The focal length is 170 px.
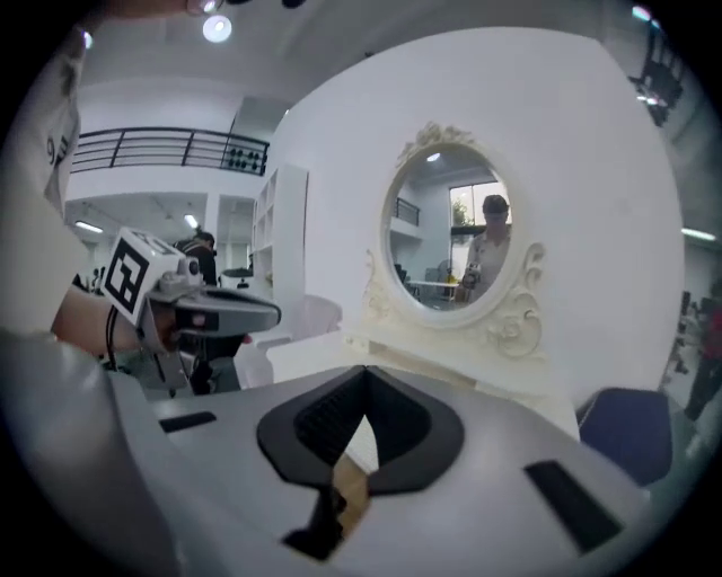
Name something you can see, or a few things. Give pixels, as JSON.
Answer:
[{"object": "oval mirror", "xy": [457, 241]}]

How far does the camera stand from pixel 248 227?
111.55 inches

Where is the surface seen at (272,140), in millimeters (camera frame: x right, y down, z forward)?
(-1788, -2833, 2508)

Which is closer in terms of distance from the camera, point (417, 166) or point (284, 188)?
point (417, 166)

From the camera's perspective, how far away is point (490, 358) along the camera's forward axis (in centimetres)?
40.1

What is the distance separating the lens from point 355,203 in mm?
817

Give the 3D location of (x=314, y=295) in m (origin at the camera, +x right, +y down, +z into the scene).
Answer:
(-0.353, 0.081, 1.186)

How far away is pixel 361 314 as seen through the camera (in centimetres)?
77.8

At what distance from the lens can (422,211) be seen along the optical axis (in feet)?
1.875

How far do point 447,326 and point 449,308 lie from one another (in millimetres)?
59

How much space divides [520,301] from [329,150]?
1.327 m

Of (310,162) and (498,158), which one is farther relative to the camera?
(310,162)

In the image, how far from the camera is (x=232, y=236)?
2.683 meters

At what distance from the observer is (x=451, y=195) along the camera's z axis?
487mm

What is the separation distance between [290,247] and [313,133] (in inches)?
42.19

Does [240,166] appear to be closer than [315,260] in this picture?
No

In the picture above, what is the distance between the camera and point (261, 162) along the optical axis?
2.753 metres
